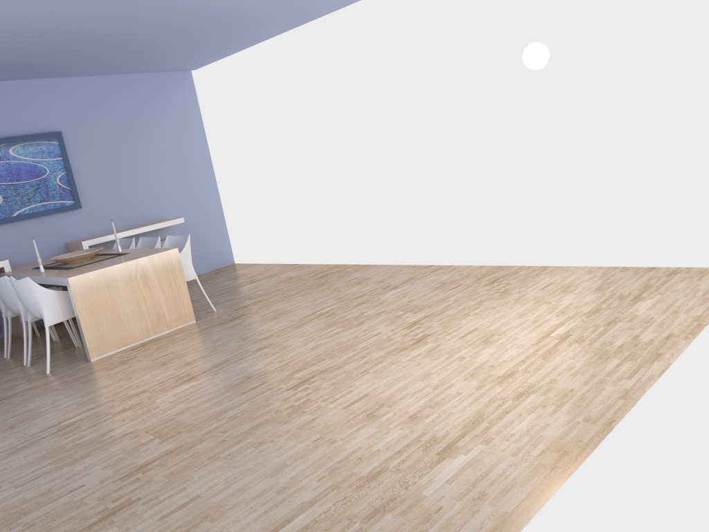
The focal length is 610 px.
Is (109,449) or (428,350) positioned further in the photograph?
(428,350)

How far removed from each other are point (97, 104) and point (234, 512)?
6325 millimetres

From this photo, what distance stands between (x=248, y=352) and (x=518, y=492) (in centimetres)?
266

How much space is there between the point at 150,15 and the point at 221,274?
144 inches

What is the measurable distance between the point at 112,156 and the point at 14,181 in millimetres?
1189

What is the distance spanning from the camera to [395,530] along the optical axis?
2.16 meters

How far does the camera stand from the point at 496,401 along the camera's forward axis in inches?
118

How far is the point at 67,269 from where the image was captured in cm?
553

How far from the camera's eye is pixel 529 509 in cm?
213

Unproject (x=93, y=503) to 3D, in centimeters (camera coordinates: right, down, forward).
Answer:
(-117, 106, 275)

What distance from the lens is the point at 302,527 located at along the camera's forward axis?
2.28 m

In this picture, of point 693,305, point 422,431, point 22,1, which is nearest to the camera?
point 422,431

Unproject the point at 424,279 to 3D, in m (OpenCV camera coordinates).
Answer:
(0.66, 0.13, 5.72)

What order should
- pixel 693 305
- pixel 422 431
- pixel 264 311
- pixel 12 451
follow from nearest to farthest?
pixel 422 431
pixel 12 451
pixel 693 305
pixel 264 311

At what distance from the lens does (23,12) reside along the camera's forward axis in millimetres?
4452

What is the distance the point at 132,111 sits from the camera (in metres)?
7.71

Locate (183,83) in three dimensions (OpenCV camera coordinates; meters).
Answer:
(-2.28, -2.44, 8.21)

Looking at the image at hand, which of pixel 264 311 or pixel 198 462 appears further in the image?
pixel 264 311

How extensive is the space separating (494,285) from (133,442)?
9.94ft

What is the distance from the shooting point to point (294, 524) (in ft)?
7.57

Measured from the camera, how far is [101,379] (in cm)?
452

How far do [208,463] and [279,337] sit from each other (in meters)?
1.87

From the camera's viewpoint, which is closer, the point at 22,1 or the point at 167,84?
the point at 22,1
